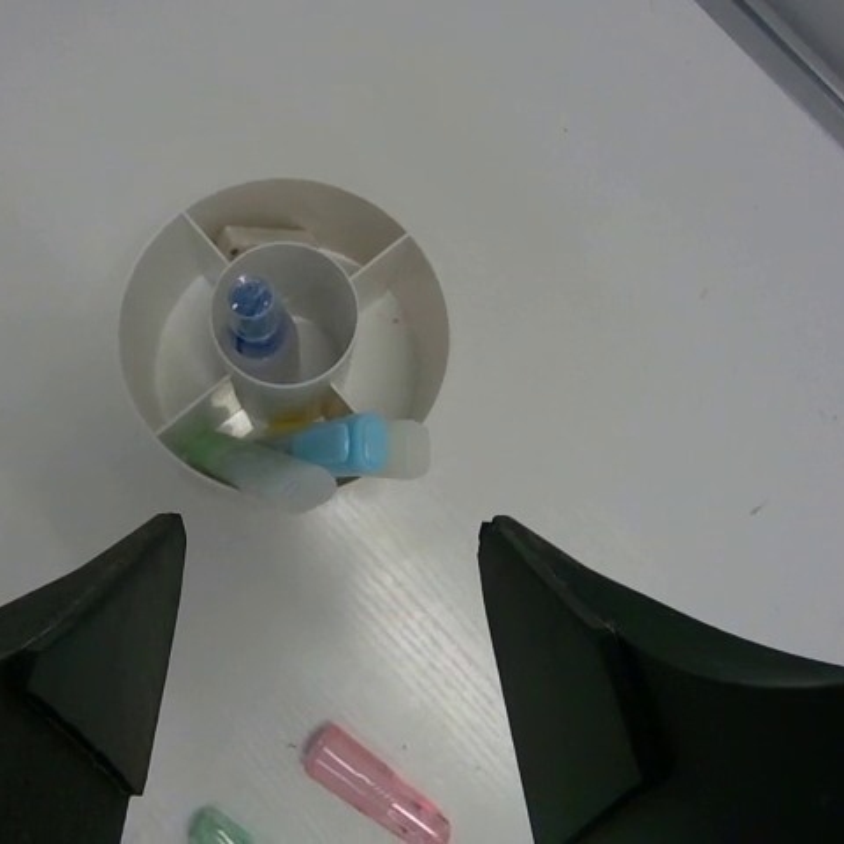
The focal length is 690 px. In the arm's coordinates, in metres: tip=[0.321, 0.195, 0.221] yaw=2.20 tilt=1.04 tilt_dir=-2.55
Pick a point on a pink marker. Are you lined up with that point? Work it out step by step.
Pink marker: at (336, 760)
Where the gripper would land if lowered straight down: (311, 548)
Offset right in the picture ≈ 0.013 m
Offset up in the picture ≈ -0.108 m
Picture right, in the arm's axes = (cos(yaw), sin(yaw)) = (cos(2.20), sin(2.20)) = (-0.589, 0.808)
Picture up, in the arm's axes = (-sin(yaw), cos(yaw)) = (-0.808, -0.589)
Move = offset right × picture right + offset up × picture up = 0.013 × (-0.589, 0.808) + (-0.108) × (-0.808, -0.589) = (0.080, 0.074) m
New position = tip + move = (0.321, 0.195) + (0.080, 0.074) = (0.401, 0.269) m
Distance to move = √(0.080² + 0.074²) = 0.109 m
Lined up (within 0.02 m)? 0.109 ≥ 0.02, so no
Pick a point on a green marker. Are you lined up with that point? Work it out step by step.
Green marker: at (208, 818)
Where the gripper would land if lowered straight down: (311, 548)
Offset right in the picture ≈ -0.053 m
Offset up in the picture ≈ -0.136 m
Picture right, in the arm's axes = (cos(yaw), sin(yaw)) = (cos(2.20), sin(2.20)) = (-0.589, 0.808)
Picture up, in the arm's axes = (-sin(yaw), cos(yaw)) = (-0.808, -0.589)
Move = offset right × picture right + offset up × picture up = -0.053 × (-0.589, 0.808) + (-0.136) × (-0.808, -0.589) = (0.141, 0.037) m
New position = tip + move = (0.321, 0.195) + (0.141, 0.037) = (0.462, 0.232) m
Distance to move = √(0.141² + 0.037²) = 0.146 m
Lined up (within 0.02 m)? 0.146 ≥ 0.02, so no
